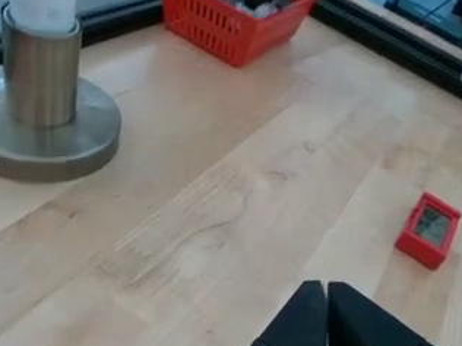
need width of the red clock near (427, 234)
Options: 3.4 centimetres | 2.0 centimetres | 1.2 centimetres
3.4 centimetres
